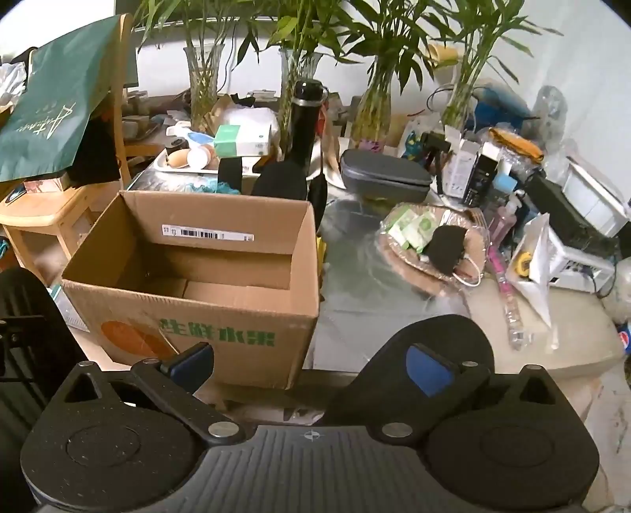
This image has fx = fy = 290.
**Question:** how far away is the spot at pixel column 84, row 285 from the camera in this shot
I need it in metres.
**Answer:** about 0.218m

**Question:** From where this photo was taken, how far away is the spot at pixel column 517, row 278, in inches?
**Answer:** about 22.0in

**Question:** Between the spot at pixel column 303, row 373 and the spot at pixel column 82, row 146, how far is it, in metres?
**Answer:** about 0.864m

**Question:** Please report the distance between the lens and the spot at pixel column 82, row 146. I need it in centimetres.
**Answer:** about 61.0cm

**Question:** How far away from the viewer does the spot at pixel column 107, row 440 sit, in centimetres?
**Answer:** about 4.4cm

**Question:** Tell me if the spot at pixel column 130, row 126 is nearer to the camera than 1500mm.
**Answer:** yep

